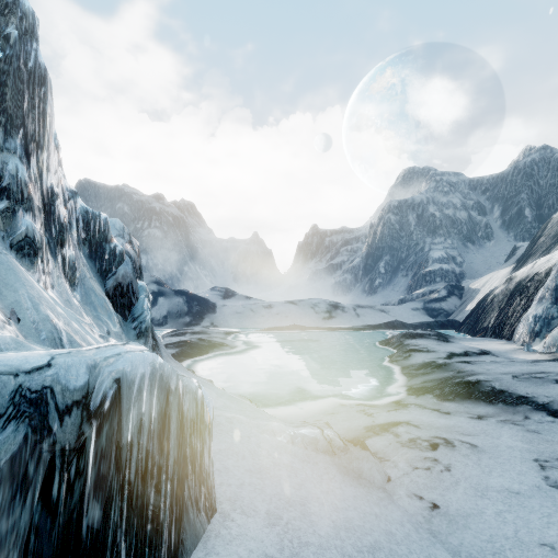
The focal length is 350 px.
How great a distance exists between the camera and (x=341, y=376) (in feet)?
51.8

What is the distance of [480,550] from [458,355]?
1593 cm

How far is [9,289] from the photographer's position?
483 cm

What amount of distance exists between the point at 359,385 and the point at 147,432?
520 inches

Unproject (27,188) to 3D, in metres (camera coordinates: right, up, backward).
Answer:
(-4.45, 1.59, -6.36)

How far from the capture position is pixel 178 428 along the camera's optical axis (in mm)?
2273

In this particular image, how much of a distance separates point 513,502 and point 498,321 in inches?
943

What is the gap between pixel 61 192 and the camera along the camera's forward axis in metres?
8.39

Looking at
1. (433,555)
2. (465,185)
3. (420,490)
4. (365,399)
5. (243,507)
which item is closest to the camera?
(243,507)

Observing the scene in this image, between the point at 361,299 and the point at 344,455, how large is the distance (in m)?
60.1

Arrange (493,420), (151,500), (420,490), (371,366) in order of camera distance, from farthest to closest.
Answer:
(371,366) → (493,420) → (420,490) → (151,500)

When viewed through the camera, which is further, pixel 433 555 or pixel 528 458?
pixel 528 458

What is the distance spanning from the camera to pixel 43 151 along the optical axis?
7.31m

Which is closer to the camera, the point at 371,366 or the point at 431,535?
the point at 431,535

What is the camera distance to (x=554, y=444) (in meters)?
7.04

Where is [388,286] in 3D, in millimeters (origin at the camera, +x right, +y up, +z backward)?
(19491, -1550, -61958)

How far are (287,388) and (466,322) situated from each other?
2363 centimetres

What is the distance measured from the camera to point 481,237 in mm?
62341

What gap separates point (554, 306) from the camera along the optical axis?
21010 millimetres

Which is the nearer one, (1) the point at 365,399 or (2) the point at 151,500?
(2) the point at 151,500

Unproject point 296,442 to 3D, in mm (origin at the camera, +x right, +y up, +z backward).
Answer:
(303, -2795, -5837)

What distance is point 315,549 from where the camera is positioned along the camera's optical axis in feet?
10.4

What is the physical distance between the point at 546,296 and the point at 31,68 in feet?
88.5
